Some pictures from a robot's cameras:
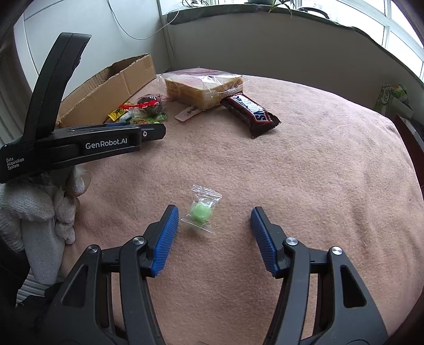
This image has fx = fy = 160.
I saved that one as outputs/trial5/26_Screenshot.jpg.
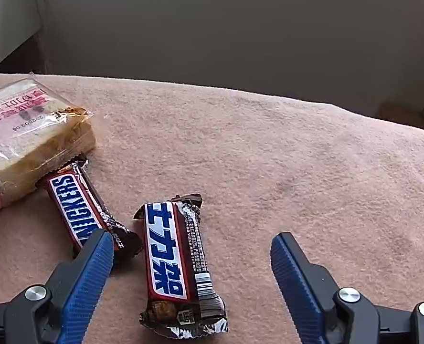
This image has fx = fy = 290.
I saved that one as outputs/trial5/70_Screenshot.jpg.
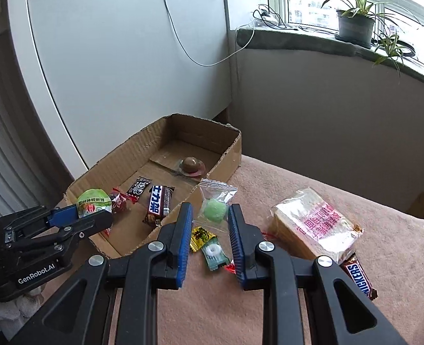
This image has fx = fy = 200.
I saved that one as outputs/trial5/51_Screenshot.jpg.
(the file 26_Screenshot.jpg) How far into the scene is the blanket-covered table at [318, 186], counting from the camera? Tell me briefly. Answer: 13.3 cm.
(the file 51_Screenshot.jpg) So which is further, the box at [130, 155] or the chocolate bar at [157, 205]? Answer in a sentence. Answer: The box is further away.
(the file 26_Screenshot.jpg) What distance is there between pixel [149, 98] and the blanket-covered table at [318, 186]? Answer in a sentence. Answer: The distance is about 22.1 cm.
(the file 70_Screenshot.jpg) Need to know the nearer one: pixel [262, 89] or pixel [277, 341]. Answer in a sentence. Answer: It looks like pixel [277, 341] is nearer.
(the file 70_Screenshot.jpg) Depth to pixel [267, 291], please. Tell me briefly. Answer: Depth: 14.7 cm.
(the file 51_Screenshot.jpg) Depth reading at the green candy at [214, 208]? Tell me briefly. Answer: Approximately 12.4 cm.
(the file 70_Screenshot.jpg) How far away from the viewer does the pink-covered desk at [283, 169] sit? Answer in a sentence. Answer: The pink-covered desk at [283, 169] sits about 20.0 cm away.
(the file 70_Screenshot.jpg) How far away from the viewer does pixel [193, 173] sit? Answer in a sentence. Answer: I'd estimate 19.5 cm.
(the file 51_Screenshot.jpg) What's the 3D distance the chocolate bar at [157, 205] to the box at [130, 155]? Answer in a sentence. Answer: I get 12.7 cm.
